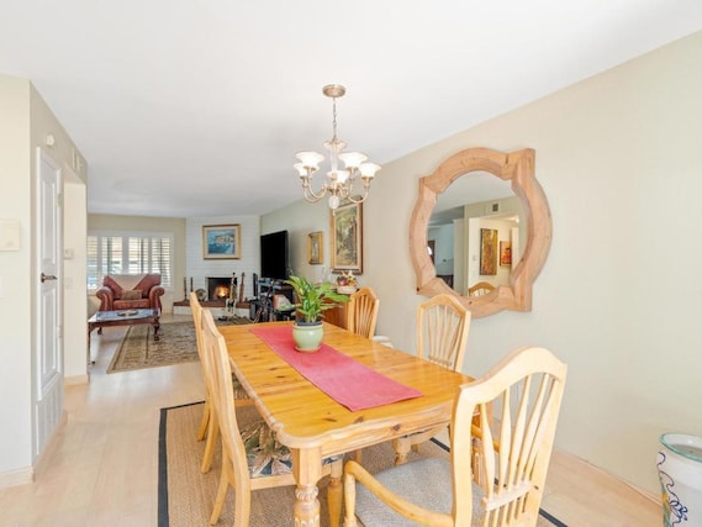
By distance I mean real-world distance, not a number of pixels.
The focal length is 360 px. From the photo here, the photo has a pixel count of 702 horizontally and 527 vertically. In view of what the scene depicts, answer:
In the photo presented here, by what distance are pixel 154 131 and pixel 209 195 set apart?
2851mm

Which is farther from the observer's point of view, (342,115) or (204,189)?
(204,189)

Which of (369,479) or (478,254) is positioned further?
(478,254)

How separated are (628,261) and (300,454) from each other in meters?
1.93

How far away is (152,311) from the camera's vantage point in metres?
5.62

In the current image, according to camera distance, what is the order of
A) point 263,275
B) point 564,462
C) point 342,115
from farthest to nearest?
point 263,275 → point 342,115 → point 564,462

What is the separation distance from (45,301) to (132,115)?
4.63 feet

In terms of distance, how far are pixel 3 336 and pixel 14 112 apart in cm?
127

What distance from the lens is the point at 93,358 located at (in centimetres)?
450

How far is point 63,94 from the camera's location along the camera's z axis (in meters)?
2.21

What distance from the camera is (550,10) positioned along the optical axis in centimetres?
153

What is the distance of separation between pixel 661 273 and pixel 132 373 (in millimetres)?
4638

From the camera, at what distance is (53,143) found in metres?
2.39

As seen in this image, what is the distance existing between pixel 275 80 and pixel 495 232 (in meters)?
1.82

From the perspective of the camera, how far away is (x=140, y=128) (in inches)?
111

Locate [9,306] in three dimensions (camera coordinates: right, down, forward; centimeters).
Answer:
(-194, 24, 198)

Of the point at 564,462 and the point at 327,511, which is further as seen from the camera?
the point at 564,462

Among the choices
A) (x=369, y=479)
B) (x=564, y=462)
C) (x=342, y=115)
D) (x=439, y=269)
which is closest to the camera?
(x=369, y=479)

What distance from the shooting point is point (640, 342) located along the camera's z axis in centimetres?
190

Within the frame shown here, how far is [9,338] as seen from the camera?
198cm

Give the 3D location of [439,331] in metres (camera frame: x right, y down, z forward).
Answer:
(0.55, 0.42, 2.23)

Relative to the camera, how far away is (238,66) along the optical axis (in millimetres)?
1927

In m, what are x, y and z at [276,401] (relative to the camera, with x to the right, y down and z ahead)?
(-0.28, 0.53, 1.36)
